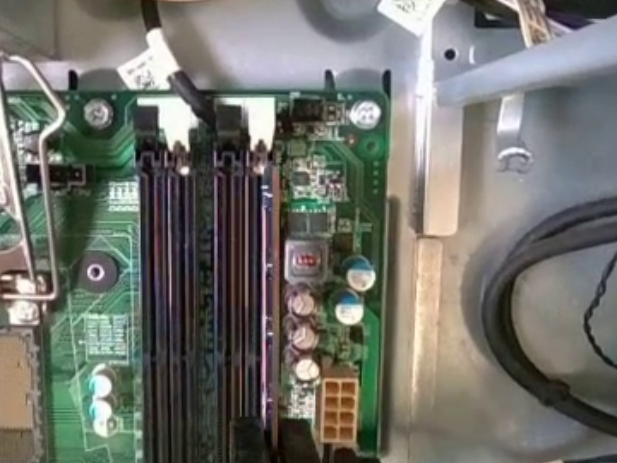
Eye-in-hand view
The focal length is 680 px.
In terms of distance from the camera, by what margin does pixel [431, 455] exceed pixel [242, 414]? 30 millimetres
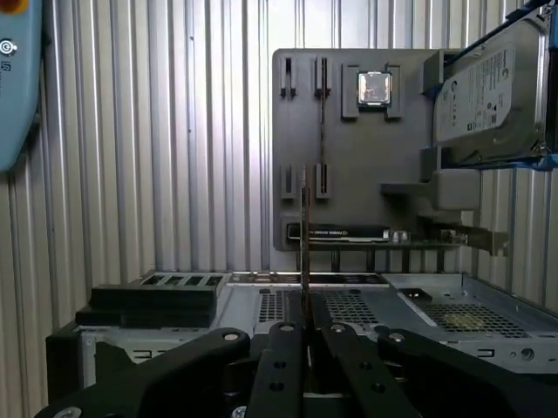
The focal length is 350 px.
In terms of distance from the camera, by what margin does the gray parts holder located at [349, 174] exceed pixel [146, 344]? 156 millimetres
